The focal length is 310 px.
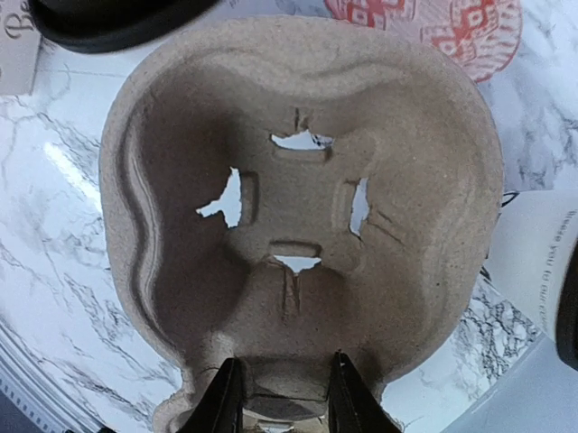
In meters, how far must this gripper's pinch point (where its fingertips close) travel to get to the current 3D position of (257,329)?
0.02

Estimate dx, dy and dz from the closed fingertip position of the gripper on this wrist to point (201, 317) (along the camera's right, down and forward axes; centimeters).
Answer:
(-2.7, -1.8, 0.2)

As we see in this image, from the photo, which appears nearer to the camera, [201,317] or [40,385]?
[201,317]

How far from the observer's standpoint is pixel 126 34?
0.07 meters

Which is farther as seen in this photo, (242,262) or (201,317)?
(242,262)

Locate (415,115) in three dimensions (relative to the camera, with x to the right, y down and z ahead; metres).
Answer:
(0.034, -0.025, 0.071)

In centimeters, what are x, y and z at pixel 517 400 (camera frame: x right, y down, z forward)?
(23.8, 18.8, 21.3)

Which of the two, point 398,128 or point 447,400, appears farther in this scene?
point 447,400

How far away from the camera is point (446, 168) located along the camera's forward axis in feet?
0.24

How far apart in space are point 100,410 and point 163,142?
28.2 cm

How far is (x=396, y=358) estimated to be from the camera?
0.09m

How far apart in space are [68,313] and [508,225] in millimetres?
311

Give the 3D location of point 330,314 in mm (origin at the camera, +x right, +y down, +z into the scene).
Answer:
(17, 34, 102)

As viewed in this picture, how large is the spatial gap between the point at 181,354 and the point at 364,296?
0.210 ft

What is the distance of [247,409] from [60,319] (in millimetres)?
208

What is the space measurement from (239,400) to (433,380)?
0.19 m

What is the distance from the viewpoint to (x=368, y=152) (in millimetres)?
97

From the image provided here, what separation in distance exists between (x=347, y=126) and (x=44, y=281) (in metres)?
0.25

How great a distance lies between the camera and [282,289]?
0.11m

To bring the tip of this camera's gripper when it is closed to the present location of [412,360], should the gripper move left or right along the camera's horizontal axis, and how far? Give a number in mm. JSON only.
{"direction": "right", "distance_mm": 38}

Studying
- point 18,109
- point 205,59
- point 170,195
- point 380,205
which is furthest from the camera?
point 18,109

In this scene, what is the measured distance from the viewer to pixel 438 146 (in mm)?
72

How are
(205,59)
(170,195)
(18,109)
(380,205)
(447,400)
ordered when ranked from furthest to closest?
(447,400)
(18,109)
(380,205)
(170,195)
(205,59)

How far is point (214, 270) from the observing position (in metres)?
0.11

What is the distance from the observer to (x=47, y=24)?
0.06 m

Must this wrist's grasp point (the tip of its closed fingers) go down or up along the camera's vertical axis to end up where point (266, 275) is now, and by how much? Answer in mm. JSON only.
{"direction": "up", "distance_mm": 29}

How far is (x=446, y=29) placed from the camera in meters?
0.15
